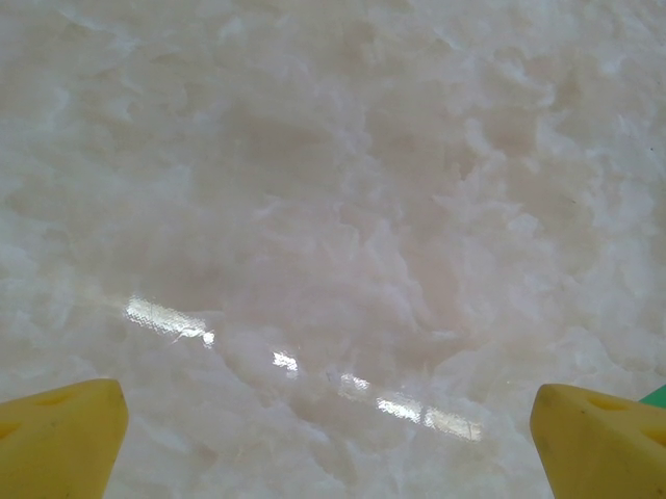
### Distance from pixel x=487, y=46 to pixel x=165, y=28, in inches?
7.8 inches

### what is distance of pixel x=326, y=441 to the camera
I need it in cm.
20.5 centimeters

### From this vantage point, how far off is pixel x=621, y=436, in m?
0.068 meters

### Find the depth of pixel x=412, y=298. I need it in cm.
22.5 centimeters

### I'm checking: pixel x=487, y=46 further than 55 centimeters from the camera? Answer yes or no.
no

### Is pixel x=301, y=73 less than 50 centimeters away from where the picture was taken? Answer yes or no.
yes

